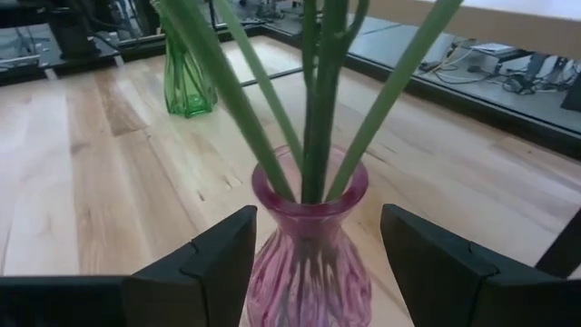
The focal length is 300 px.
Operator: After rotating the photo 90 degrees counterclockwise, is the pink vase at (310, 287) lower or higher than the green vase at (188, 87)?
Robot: higher
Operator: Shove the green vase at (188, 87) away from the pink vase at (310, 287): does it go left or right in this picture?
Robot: left
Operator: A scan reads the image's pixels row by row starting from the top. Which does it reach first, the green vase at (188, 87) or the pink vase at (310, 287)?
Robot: the green vase
